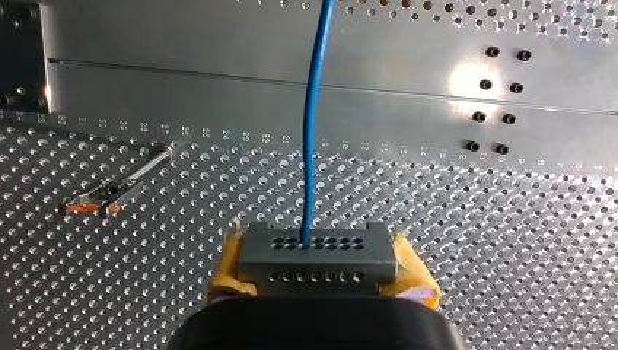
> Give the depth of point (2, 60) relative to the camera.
41.0 cm
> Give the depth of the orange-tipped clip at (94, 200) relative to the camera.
30.0 cm
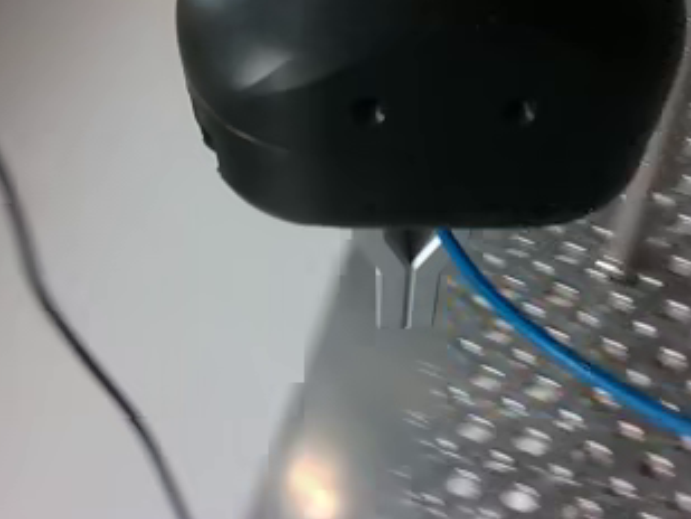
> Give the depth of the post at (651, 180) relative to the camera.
28.4 cm
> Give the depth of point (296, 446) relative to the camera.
25.6 cm
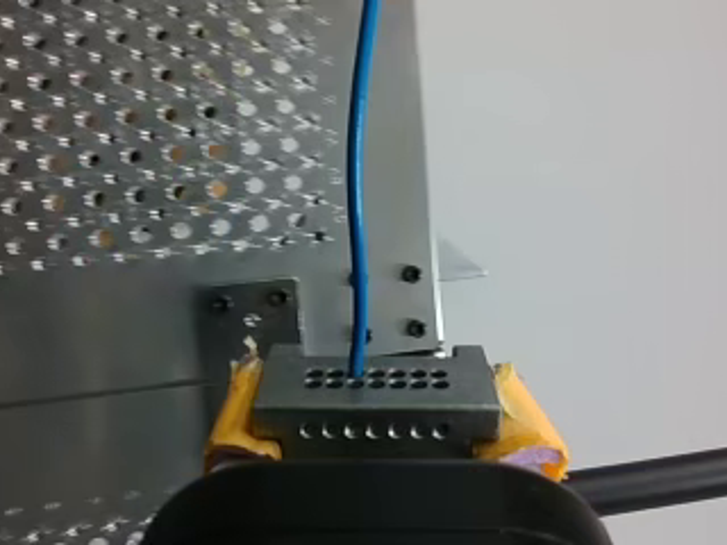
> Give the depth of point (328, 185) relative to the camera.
36.4 cm
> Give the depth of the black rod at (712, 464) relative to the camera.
42.8 cm
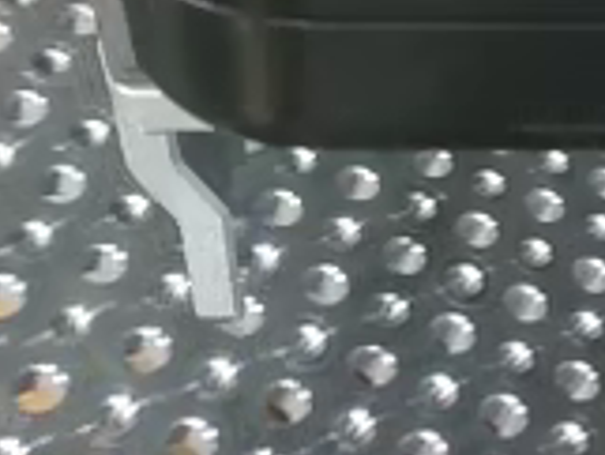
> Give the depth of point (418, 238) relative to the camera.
24.5 cm
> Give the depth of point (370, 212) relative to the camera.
24.6 cm
